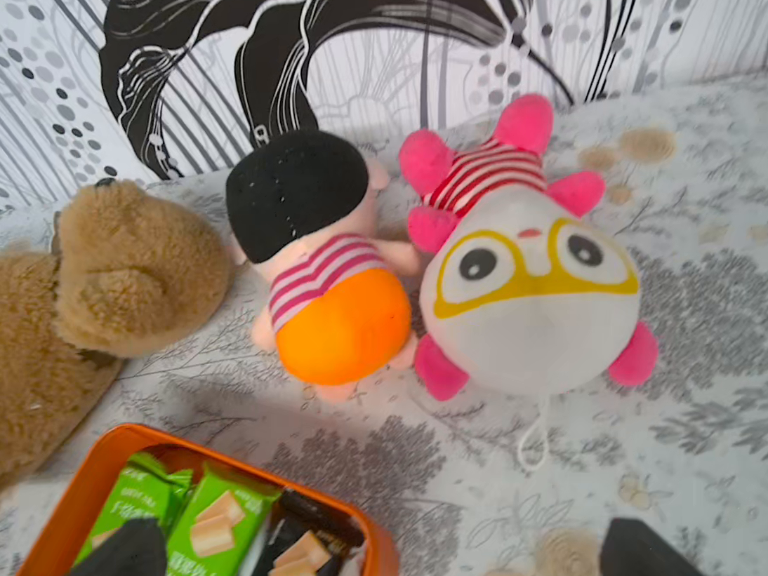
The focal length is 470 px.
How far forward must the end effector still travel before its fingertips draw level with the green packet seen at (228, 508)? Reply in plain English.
Projected onto the approach axis, the distance from the fingertips to the green packet seen at (228, 508) comes to 12.0 cm.
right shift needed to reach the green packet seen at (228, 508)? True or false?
False
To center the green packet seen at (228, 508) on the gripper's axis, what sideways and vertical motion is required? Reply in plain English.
In the gripper's own frame, pointing the fingers straight at the green packet seen at (228, 508) calls for a shift of 8.9 cm left and 14.0 cm down.
